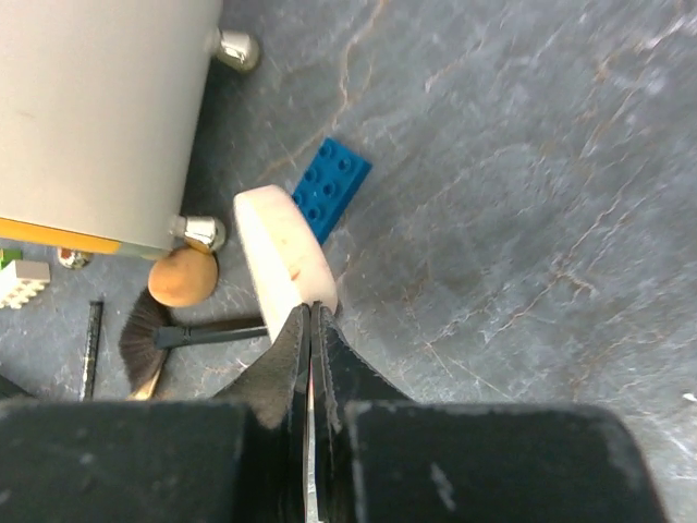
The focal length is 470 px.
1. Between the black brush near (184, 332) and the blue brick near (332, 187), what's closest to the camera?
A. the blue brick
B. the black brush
A.
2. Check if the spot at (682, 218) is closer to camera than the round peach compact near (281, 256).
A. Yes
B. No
B.
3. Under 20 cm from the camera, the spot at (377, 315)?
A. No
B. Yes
A.
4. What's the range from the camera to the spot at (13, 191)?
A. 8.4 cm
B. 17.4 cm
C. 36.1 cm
B.
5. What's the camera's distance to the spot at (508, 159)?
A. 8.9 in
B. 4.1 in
A.
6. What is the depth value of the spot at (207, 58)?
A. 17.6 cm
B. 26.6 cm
B.
